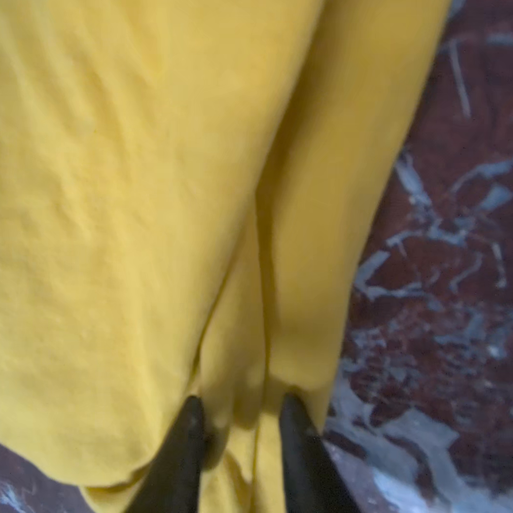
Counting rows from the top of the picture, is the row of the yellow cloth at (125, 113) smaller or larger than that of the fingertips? smaller
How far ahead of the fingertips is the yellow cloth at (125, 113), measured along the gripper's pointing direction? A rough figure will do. 3cm
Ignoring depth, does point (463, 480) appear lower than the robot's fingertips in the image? yes
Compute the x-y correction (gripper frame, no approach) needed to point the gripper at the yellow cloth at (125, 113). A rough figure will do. left 3cm, up 7cm
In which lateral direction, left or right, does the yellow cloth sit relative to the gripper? left
